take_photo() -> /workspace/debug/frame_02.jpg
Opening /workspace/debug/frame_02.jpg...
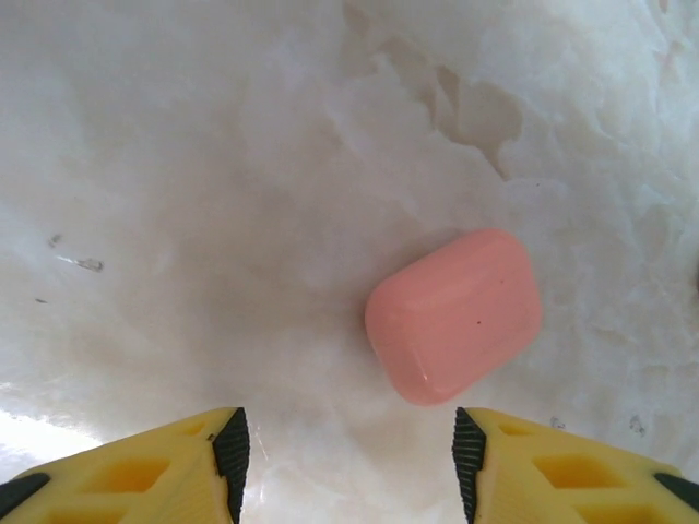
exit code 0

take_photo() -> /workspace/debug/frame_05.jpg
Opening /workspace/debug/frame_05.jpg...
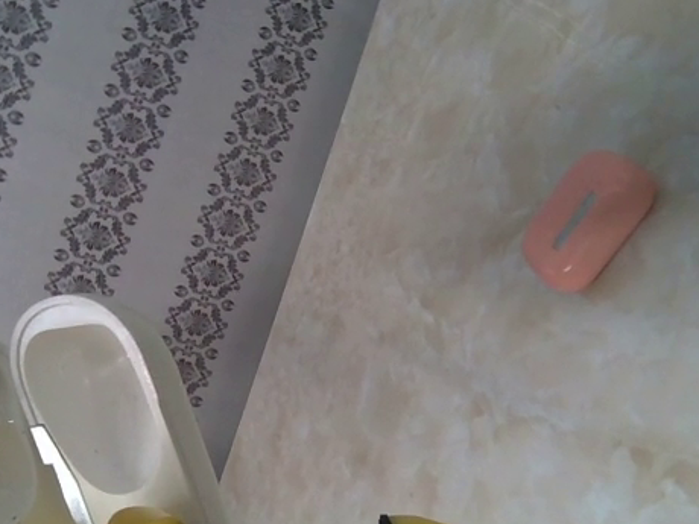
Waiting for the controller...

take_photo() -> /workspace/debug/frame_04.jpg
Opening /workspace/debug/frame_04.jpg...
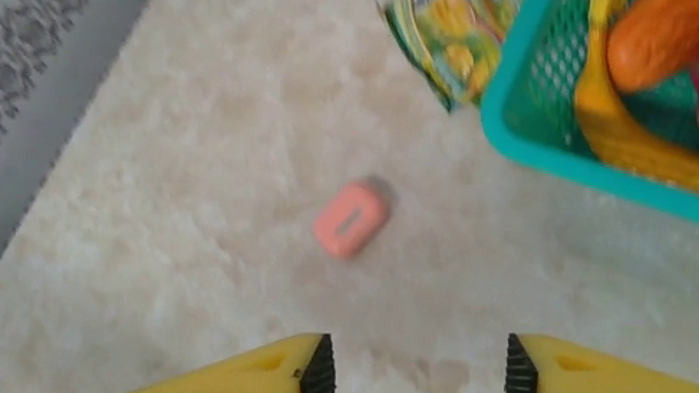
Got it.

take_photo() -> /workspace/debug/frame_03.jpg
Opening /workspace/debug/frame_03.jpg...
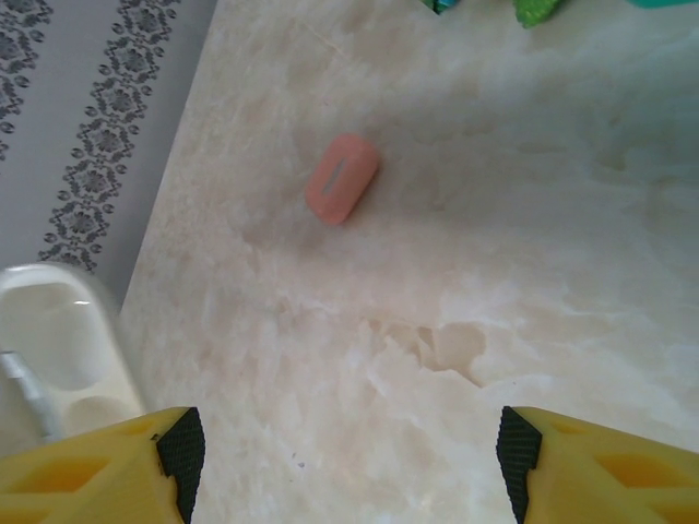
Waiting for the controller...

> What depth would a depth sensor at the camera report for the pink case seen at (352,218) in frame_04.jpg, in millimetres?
about 434 millimeters
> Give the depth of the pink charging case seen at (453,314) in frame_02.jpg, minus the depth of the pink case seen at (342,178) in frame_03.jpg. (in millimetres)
-143 millimeters
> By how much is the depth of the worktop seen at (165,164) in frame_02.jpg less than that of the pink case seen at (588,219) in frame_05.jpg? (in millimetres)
132 millimeters
